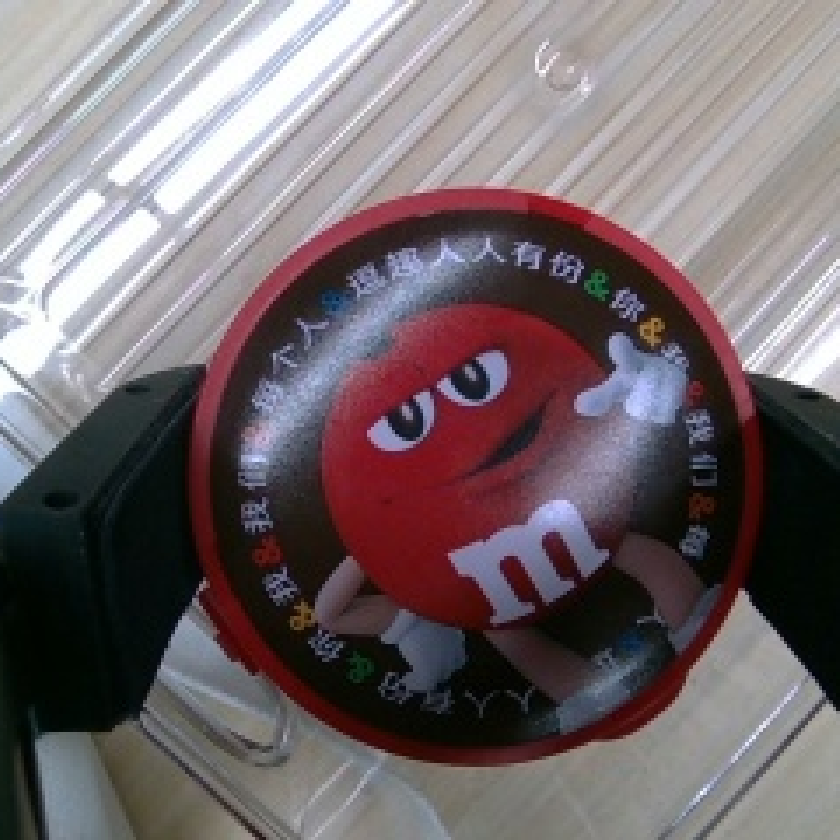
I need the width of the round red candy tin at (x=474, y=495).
0.057 metres.
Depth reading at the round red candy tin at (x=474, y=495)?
0.073 metres.
